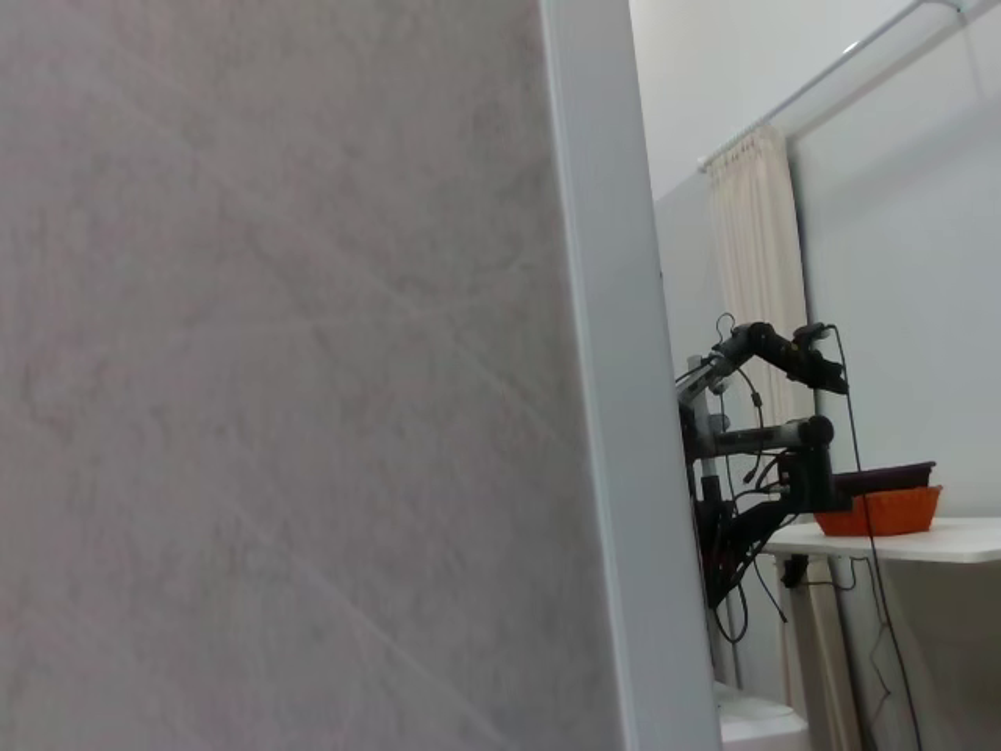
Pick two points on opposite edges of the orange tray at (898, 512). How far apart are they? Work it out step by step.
Real size ≈ 29.1 cm
Edge pixels: (817, 520), (935, 509)
Size in the image = √((935 - 817)² + (520 - 509)²) = 119 px
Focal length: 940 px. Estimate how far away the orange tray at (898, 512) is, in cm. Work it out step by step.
Distance from the camera = focal length × real size / size in the image = 940 × 29.1 / 119 = 229.9 cm
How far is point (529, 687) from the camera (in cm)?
55.8
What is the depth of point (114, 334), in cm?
51.9
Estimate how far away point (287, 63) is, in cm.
56.2
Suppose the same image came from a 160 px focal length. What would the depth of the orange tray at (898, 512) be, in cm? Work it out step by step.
Distance from the camera = focal length × real size / size in the image = 160 × 29.1 / 119 = 39.1 cm
